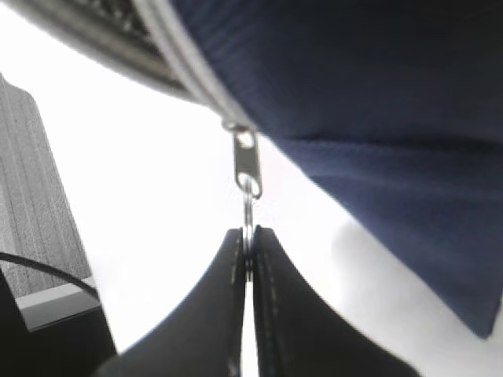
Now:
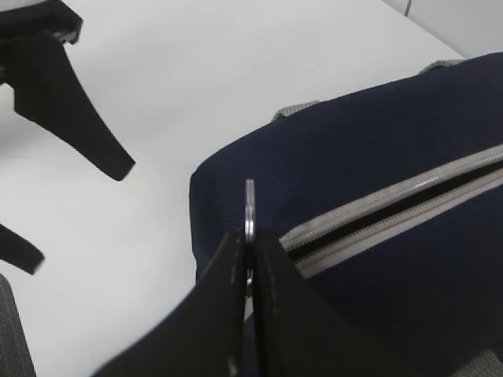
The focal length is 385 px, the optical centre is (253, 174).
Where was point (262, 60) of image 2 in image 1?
out of view
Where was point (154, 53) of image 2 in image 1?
out of view
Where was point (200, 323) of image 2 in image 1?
on the gripper
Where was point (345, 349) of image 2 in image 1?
on the gripper
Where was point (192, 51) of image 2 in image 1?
out of view
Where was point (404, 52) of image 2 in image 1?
out of view
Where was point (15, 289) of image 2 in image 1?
[45, 107]
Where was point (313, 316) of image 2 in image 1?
on the gripper
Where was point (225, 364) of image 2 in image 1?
on the gripper
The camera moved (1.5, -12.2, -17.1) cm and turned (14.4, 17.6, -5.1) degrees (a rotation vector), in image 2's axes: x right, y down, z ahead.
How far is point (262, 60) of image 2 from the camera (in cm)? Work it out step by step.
Same point in image 1: out of view, so can't triangulate
Estimated depth ≈ 54.5 cm
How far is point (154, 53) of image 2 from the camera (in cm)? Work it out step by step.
Same point in image 1: out of view, so can't triangulate
Estimated depth ≈ 57.7 cm
